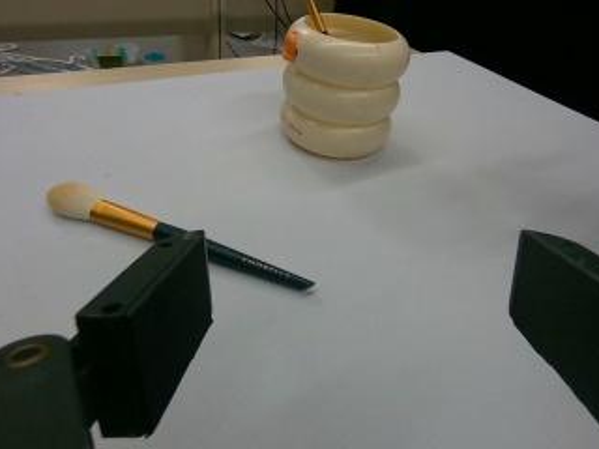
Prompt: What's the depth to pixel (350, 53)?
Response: 297 millimeters.

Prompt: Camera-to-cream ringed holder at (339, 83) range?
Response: 312 millimeters.

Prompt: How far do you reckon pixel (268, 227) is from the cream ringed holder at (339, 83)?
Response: 126 millimeters.

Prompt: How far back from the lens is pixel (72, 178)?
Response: 301 millimeters.

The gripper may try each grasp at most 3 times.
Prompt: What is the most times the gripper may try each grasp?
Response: 3 times

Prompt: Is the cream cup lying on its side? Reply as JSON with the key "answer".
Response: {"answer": "no"}

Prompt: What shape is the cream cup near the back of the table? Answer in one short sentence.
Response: It is round and looks like three thick rings stacked on top of each other.

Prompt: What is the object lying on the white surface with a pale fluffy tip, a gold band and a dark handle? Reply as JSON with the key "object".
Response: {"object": "makeup brush"}

